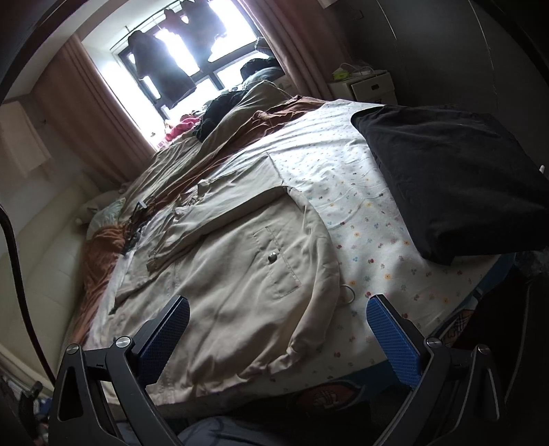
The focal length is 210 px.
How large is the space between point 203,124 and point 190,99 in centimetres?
134.8

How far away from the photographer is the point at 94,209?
111.8cm

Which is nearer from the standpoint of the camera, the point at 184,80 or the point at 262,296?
the point at 262,296

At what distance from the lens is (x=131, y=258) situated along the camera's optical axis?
711 millimetres

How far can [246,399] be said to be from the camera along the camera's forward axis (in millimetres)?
189

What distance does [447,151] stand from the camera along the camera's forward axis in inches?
7.83

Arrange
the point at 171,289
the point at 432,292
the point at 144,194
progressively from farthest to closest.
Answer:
the point at 144,194 → the point at 171,289 → the point at 432,292

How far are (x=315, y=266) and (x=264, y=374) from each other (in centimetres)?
13.9

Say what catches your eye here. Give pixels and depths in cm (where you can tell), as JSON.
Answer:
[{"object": "nightstand", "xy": [367, 85], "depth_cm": 114.5}, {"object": "dark folded garment", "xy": [457, 185]}, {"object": "snap pocket", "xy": [274, 261], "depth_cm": 30.4}]

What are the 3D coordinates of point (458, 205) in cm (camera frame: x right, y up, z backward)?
(17.2, 2.0, -14.3)

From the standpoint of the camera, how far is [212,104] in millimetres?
1220

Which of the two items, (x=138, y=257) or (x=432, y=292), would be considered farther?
(x=138, y=257)

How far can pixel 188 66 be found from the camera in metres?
1.76

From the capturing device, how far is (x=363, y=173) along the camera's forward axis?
0.35 metres

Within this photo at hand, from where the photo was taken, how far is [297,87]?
1375 millimetres

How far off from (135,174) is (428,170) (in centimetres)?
192.7

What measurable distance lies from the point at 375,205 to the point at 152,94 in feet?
8.98

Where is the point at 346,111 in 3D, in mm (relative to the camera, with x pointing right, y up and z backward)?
(251, 395, -647)
